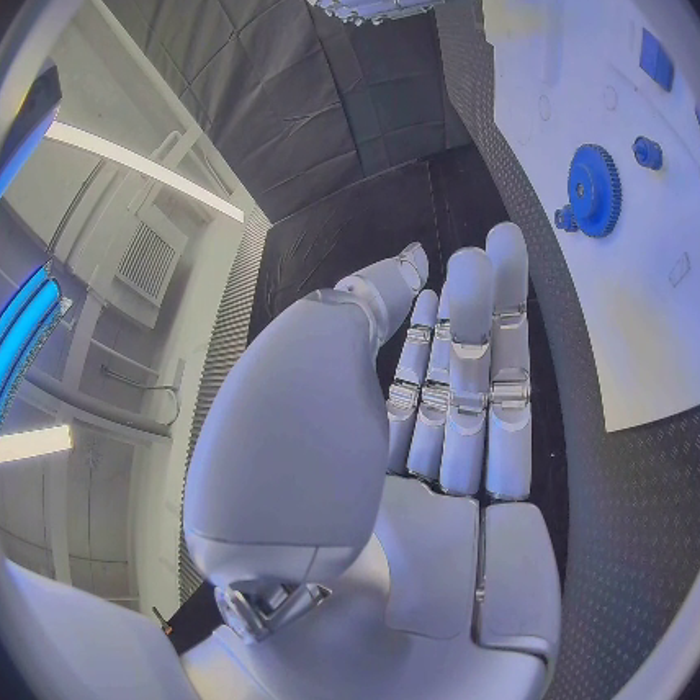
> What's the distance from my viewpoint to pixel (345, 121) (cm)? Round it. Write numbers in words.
Eighty-four centimetres.
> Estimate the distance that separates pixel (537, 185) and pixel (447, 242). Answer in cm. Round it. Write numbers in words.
Fifty-nine centimetres.
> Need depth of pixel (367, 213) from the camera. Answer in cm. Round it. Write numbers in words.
Ninety-seven centimetres.
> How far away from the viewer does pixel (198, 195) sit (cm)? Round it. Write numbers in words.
One hundred twenty-three centimetres.
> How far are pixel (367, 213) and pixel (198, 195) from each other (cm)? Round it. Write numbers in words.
One hundred twenty-four centimetres.
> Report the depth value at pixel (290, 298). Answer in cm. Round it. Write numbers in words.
One hundred three centimetres.
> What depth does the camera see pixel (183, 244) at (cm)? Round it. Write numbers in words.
One hundred fifty-three centimetres.
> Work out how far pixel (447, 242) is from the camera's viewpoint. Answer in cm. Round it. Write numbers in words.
Seventy-two centimetres.
